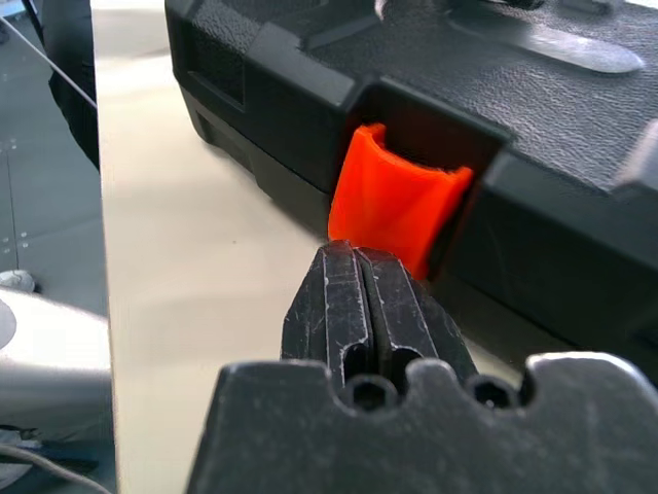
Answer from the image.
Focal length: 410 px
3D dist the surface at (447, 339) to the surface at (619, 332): 5 cm
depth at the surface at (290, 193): 15 cm
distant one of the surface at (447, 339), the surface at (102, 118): the surface at (102, 118)
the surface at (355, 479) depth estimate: 4 cm
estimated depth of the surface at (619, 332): 9 cm
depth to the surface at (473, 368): 6 cm
